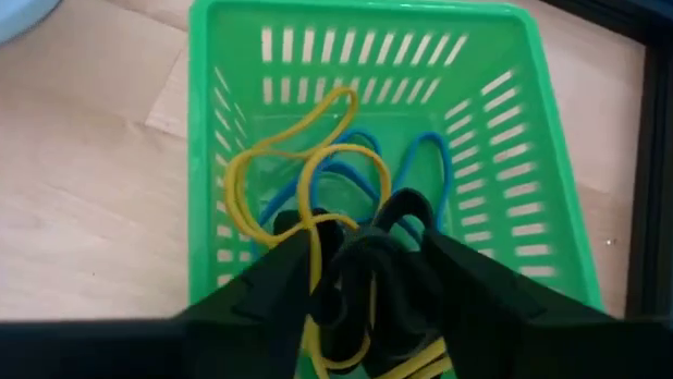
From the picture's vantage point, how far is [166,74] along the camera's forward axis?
153 millimetres

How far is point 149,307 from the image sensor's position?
5.25 inches

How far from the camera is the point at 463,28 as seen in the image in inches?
4.84

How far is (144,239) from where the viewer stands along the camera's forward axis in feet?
0.45

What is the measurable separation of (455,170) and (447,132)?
0.02 m

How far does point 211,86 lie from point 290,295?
6.3 cm

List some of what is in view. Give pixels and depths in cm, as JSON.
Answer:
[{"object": "green basket", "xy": [372, 155], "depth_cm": 13.9}, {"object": "black clip", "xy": [399, 214], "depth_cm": 13.0}]

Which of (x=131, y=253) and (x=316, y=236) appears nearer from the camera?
(x=316, y=236)

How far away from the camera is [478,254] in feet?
0.29

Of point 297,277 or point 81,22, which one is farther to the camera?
point 81,22

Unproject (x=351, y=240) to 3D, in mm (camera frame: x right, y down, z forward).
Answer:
(5, 16, 113)

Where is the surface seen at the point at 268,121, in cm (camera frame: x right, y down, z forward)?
(-2.9, -2.9, 15.4)

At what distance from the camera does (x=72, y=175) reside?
13.8 cm

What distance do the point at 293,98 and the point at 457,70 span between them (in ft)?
0.22

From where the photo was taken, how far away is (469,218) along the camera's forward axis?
0.15 metres

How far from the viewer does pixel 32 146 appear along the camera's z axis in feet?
0.45

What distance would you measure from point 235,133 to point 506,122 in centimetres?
9.9
